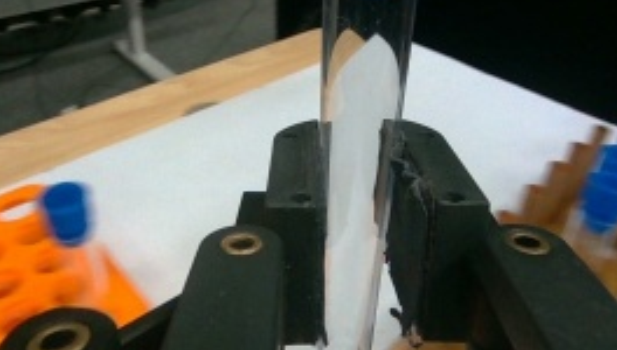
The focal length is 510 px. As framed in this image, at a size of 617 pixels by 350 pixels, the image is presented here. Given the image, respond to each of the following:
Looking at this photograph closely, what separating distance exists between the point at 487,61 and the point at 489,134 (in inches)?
26.31

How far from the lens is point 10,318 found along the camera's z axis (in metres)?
0.213

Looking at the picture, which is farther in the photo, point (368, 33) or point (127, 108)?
point (127, 108)

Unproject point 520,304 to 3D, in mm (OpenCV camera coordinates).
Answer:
(25, 15, 61)

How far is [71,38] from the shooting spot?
195.0 centimetres

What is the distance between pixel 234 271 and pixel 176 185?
0.303m

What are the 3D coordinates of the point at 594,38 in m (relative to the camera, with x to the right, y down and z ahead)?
(0.476, -0.228, 0.831)

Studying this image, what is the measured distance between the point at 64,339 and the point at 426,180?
5.4 cm

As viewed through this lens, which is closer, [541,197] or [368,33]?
[368,33]

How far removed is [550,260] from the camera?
0.225 ft

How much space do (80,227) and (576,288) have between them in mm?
158

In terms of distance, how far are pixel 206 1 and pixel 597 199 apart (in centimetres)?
238.6

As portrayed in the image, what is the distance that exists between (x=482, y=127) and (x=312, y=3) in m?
1.175

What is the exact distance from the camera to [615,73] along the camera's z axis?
2.701 ft

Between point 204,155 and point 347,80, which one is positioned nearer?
point 347,80

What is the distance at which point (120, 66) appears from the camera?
179.8 cm

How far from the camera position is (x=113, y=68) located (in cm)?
177.5

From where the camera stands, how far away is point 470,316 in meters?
0.080

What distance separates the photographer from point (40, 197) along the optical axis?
0.563ft

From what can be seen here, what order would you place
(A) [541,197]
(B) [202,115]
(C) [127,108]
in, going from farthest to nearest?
(C) [127,108] → (B) [202,115] → (A) [541,197]

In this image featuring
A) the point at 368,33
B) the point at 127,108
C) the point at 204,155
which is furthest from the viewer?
the point at 127,108

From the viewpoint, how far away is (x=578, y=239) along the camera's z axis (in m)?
0.196

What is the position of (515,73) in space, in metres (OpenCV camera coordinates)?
(0.407, -0.201, 0.989)
